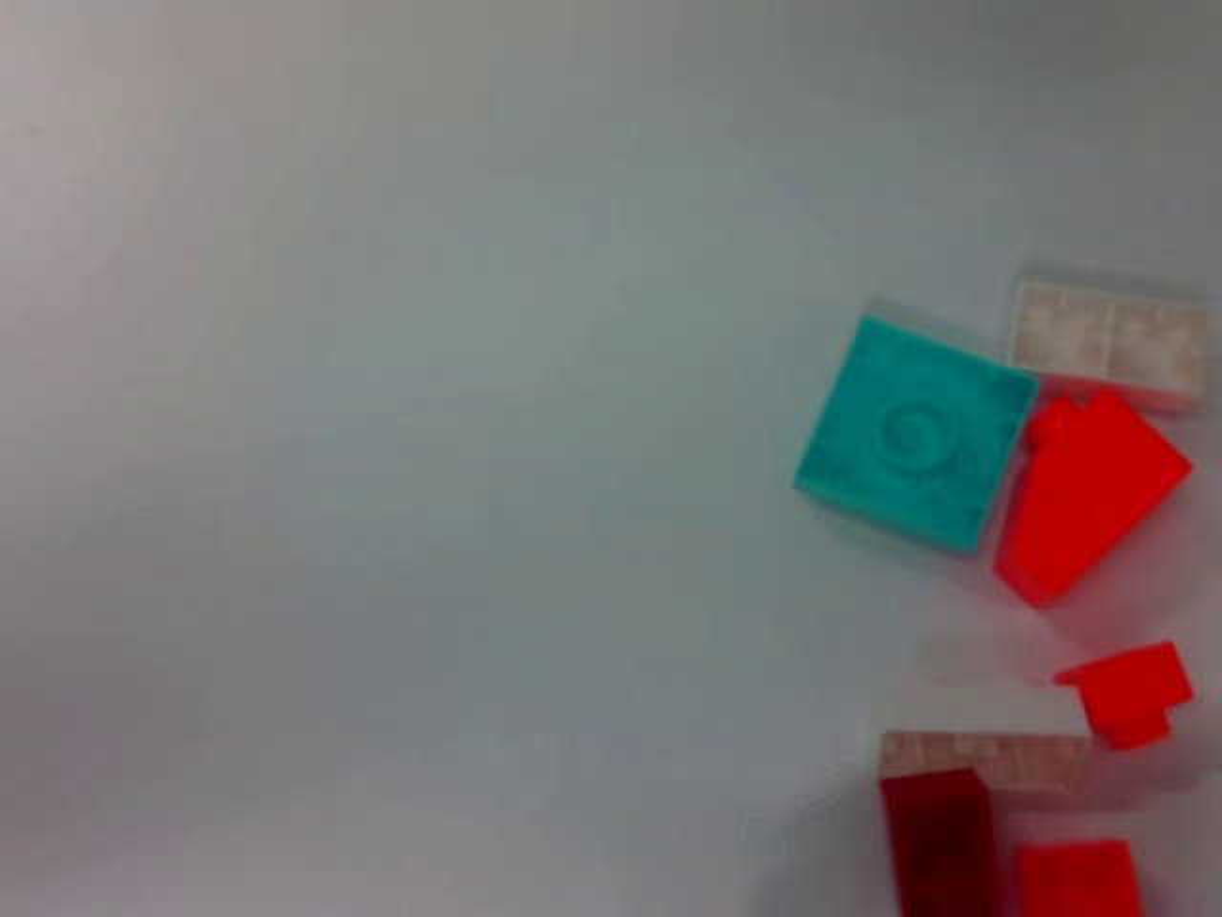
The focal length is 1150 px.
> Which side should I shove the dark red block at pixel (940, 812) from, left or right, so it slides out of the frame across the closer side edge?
Left
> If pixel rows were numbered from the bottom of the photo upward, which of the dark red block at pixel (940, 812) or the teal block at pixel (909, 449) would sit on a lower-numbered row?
The dark red block
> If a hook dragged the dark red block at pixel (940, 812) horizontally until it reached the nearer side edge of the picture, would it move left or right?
Right
